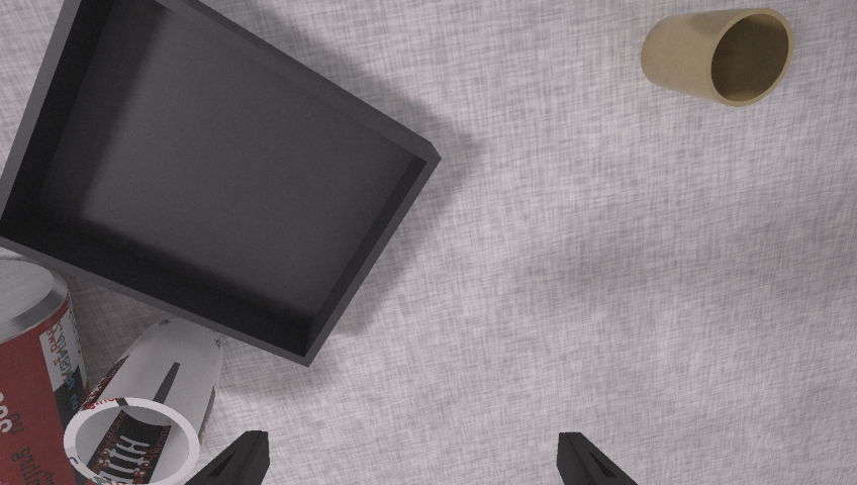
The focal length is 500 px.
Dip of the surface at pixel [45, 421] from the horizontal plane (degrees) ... 66
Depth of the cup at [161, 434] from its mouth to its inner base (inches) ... 2
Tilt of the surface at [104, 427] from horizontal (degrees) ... 87
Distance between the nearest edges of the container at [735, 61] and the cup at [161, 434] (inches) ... 9
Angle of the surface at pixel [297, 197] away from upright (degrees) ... 90
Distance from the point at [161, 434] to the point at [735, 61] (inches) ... 12
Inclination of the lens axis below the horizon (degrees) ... 65
